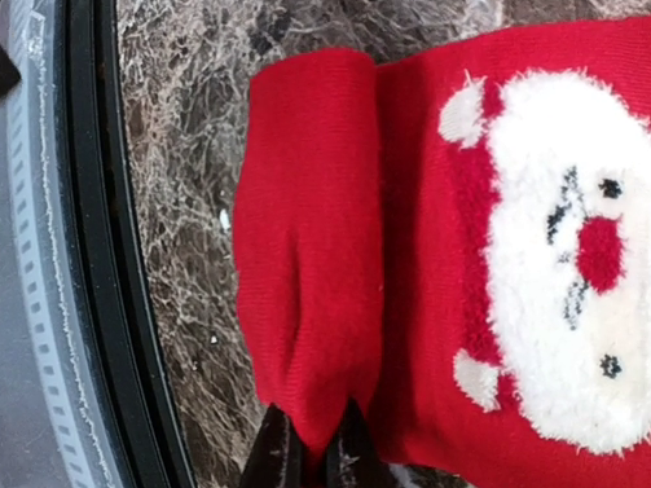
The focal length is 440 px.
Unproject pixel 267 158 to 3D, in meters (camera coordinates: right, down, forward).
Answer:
(-0.010, -0.015, 0.075)

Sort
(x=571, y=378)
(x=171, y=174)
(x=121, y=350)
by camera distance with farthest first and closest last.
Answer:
(x=121, y=350), (x=171, y=174), (x=571, y=378)

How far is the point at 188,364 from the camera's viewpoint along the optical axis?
12.8cm

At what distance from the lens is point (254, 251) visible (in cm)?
7.6

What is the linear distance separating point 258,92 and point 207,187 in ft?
0.152

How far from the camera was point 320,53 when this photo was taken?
0.069 metres

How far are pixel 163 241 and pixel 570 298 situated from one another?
0.111 meters

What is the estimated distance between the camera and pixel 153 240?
5.25 inches

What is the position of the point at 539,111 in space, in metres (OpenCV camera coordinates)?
(0.034, -0.021, 0.064)

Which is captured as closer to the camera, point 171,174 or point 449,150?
point 449,150

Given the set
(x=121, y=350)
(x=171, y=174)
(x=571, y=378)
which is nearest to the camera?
(x=571, y=378)

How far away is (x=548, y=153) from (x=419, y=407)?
0.166ft

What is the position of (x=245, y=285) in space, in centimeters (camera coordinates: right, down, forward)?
(-1.4, 0.7, 7.8)

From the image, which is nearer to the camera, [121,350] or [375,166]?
[375,166]

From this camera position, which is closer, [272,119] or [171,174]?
[272,119]

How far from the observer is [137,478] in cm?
15.6

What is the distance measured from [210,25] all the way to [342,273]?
0.088 metres

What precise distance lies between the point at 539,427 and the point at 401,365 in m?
0.028

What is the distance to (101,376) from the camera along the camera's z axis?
0.531 ft

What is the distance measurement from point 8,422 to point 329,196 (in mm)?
346

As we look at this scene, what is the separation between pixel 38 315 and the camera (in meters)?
0.191

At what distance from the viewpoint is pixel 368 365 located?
7.6 centimetres

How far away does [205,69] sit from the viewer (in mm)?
116
